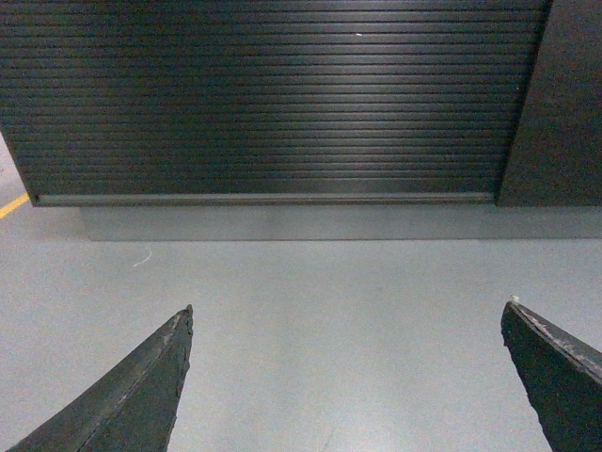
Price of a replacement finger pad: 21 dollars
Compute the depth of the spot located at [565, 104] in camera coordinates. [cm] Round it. 87 cm
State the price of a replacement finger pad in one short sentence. A replacement finger pad costs 21 dollars.
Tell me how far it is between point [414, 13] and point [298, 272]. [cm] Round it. 70 cm
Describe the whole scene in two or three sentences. Two dark, ridged gripper fingers reach in from the lower left and lower right over a smooth, pale grey surface. Across the top of the view is a wide black panel with horizontal ridges and a lighter strip along its lower edge. A bit of yellow shows at the far left.
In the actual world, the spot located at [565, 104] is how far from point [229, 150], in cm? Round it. 82 cm
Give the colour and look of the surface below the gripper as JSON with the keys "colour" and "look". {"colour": "pale grey", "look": "smooth and mostly bare"}
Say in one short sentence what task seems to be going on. No clear task is visible, as the gripper isn't holding anything and the surface in front of it is bare.
